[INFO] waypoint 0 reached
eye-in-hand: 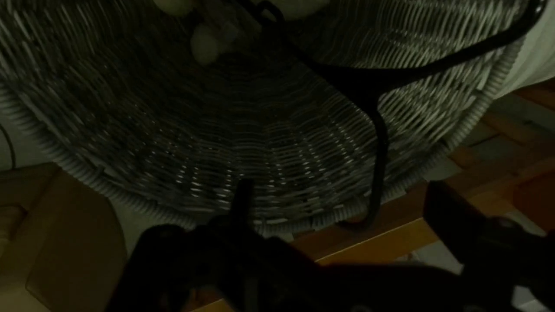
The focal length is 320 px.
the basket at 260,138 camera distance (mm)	294
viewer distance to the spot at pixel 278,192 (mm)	238
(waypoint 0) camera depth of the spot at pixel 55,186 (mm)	1038
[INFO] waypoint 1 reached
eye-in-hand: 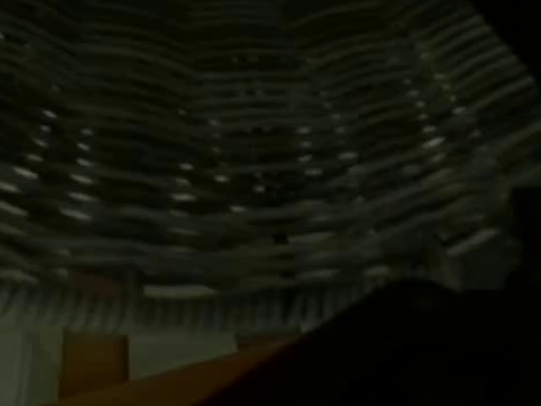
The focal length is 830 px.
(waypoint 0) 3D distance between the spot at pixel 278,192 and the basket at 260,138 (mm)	73
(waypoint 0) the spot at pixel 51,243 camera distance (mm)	897
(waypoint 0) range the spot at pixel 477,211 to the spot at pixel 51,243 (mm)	1078
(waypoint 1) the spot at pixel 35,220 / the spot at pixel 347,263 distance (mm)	69
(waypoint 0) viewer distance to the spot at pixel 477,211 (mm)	127
